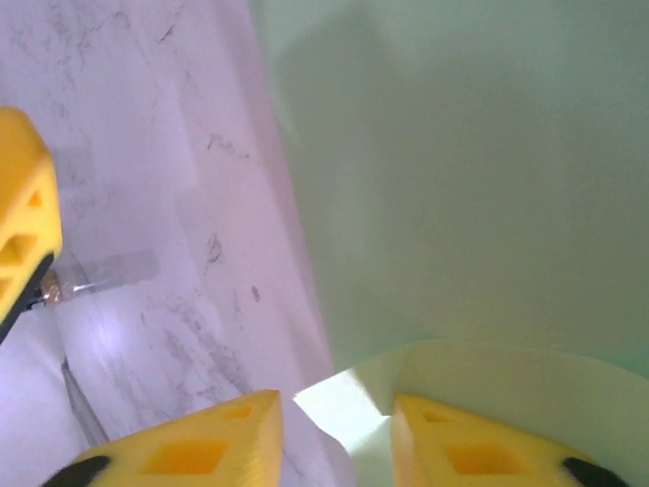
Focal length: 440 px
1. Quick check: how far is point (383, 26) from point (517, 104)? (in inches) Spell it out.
one inch
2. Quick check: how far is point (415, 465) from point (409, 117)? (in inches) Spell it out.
two inches
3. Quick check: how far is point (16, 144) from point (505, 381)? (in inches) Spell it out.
four inches
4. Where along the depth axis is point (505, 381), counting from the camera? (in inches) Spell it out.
three inches
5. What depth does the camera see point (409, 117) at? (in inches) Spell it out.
three inches
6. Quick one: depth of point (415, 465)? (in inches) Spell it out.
three inches
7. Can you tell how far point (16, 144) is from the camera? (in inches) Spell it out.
four inches
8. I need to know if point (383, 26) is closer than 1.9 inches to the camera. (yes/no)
no
